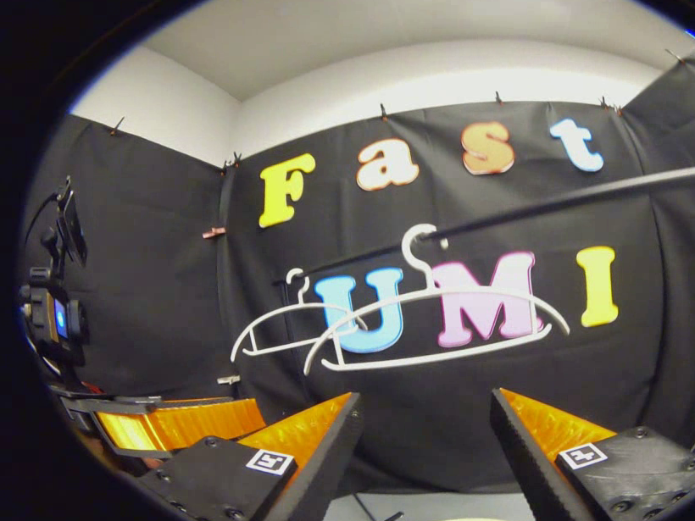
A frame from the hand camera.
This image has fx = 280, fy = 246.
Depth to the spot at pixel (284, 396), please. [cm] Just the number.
92.2
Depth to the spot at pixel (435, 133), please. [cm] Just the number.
88.9
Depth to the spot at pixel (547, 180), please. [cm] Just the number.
70.9
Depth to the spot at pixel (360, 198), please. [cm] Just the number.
94.2
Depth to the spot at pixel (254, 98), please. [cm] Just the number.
179.2
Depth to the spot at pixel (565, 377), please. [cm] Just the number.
57.1
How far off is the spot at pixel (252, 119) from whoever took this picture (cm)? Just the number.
171.7
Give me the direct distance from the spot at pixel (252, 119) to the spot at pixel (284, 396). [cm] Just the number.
202.1
